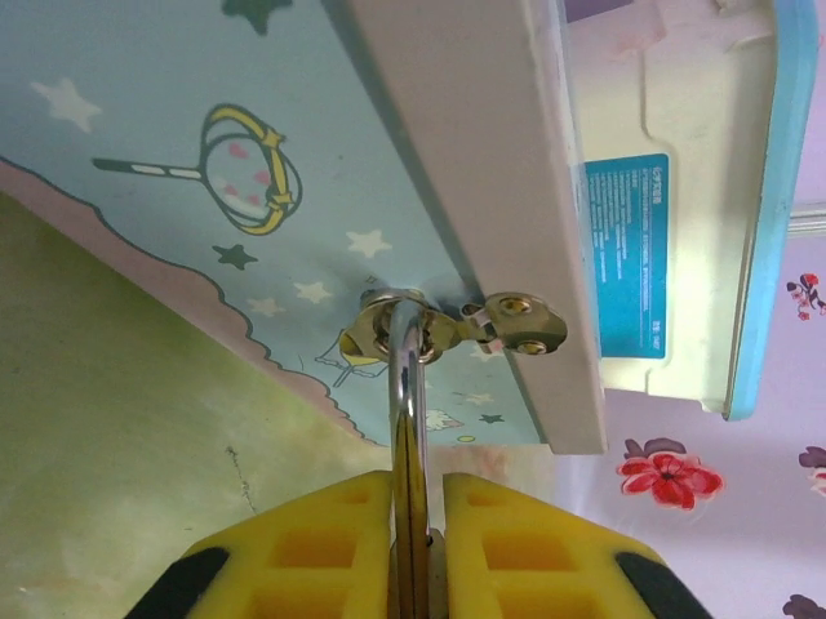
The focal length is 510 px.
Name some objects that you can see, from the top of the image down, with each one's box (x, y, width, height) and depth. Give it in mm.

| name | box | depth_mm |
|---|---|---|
| light blue patterned cabinet | [0, 0, 604, 453] | 59 |
| brass metal latch | [339, 289, 228, 75] | 82 |

